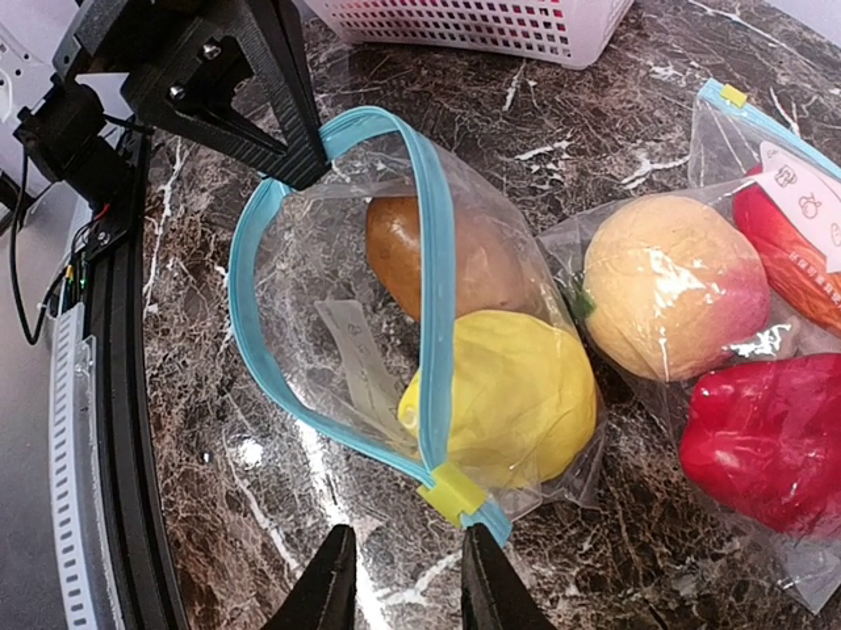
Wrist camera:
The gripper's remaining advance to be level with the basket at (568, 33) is 26.6 centimetres.
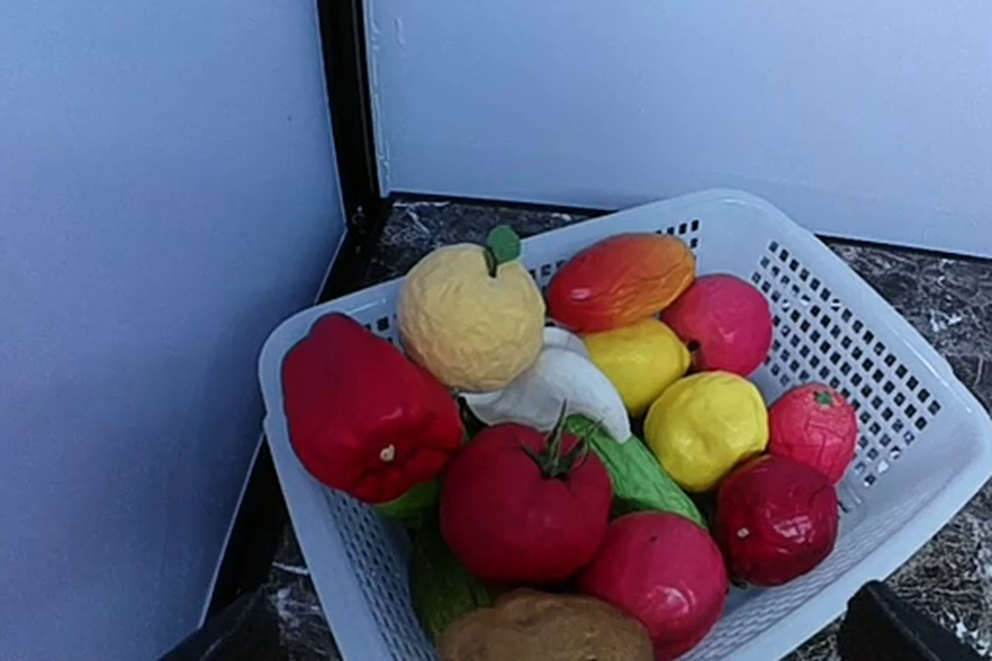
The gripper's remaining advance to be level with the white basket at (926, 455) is 21.2 centimetres.
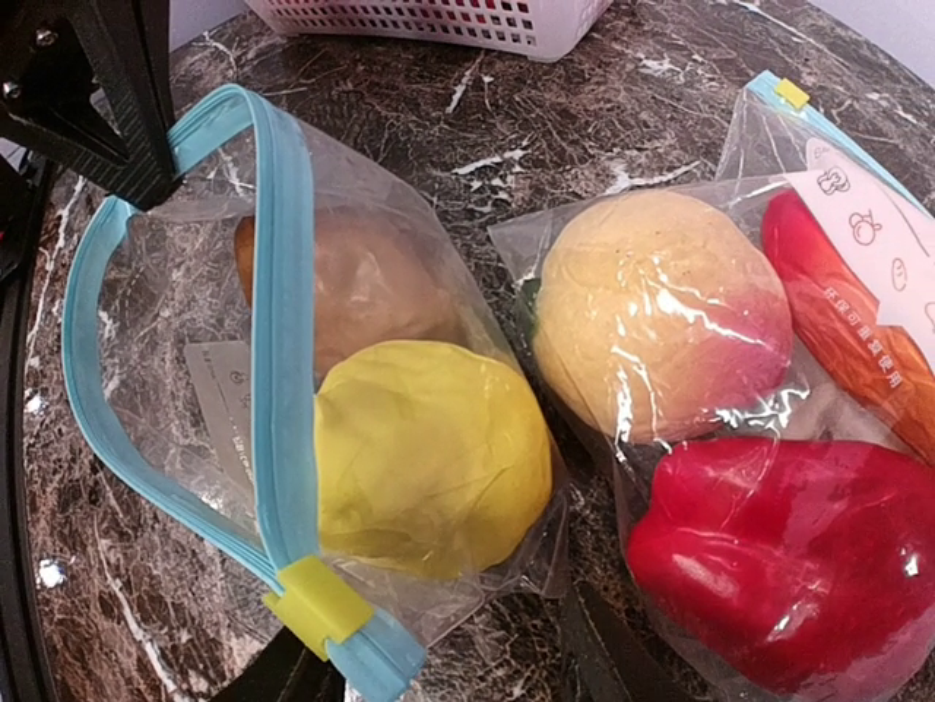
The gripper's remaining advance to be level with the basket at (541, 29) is 24.5 centimetres.
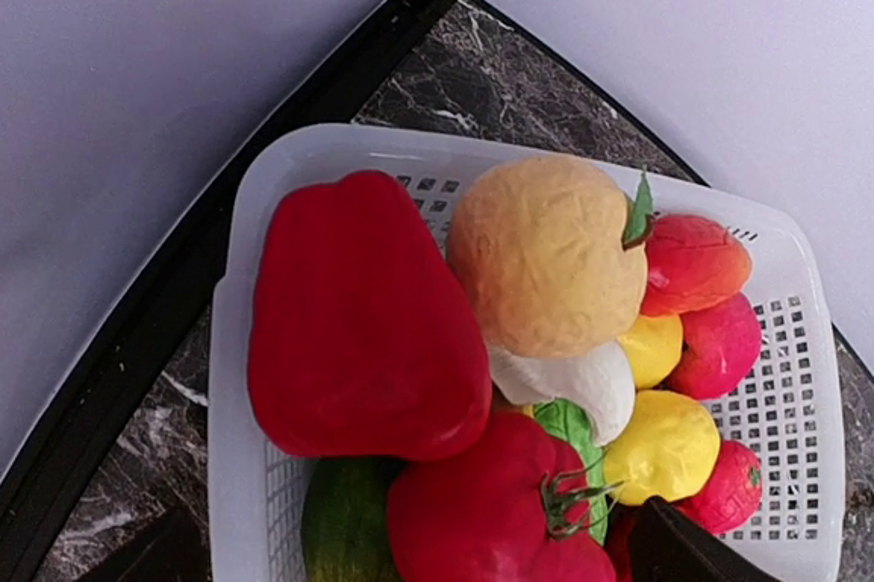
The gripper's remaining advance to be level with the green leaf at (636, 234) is 8.9 centimetres.
